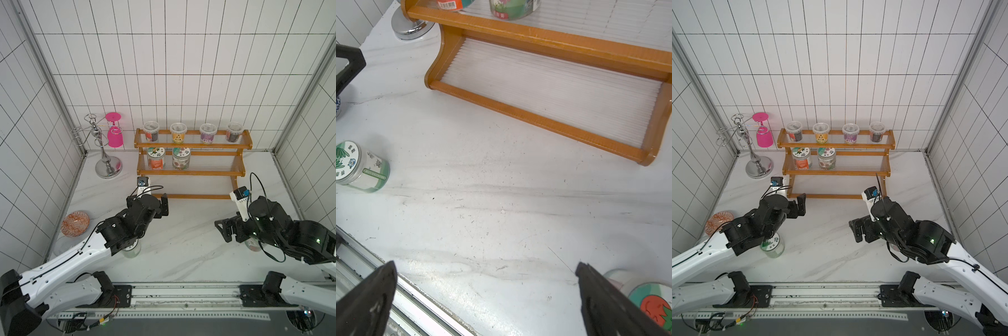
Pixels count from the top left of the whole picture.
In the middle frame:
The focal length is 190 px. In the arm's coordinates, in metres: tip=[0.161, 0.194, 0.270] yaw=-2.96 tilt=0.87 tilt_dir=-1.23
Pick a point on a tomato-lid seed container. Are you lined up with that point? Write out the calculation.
Tomato-lid seed container: pixel (662, 305)
Spot straight below the gripper: (512, 258)
Error right in the picture: about 0.168 m
Error up in the picture: about -0.039 m
Picture right, in the arm's axes = (cos(yaw), sin(yaw)) = (cos(-2.96), sin(-2.96)) = (-0.984, -0.181)
Picture up, in the arm's axes = (-sin(yaw), cos(yaw)) = (0.181, -0.984)
Move = error right * picture right + error up * picture up = 0.168 * (-0.984, -0.181) + (-0.039) * (0.181, -0.984) = (-0.172, 0.008) m
Goal = tip + move = (0.161, 0.194) + (-0.172, 0.008) = (-0.011, 0.202) m
Distance to move = sqrt((-0.172)^2 + 0.008^2) = 0.172 m
Lined up (within 0.02 m)? 0.172 >= 0.02, so no
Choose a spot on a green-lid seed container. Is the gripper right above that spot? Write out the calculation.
Green-lid seed container: pixel (356, 165)
Spot straight below the gripper: (512, 258)
Error right in the picture: about -0.282 m
Error up in the picture: about 0.149 m
Picture right, in the arm's axes = (cos(yaw), sin(yaw)) = (cos(-2.96), sin(-2.96)) = (-0.984, -0.181)
Picture up, in the arm's axes = (-sin(yaw), cos(yaw)) = (0.181, -0.984)
Move = error right * picture right + error up * picture up = -0.282 * (-0.984, -0.181) + 0.149 * (0.181, -0.984) = (0.304, -0.096) m
Goal = tip + move = (0.161, 0.194) + (0.304, -0.096) = (0.465, 0.098) m
Distance to move = sqrt(0.304^2 + (-0.096)^2) = 0.319 m
Lined up (within 0.02 m)? 0.319 >= 0.02, so no
